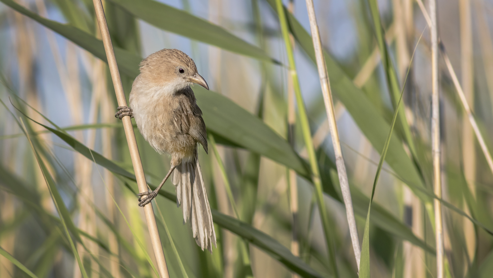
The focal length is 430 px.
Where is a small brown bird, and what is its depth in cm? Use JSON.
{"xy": [174, 132], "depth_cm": 37.6}
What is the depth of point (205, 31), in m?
0.317
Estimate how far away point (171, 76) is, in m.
0.359
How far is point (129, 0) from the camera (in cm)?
30.7
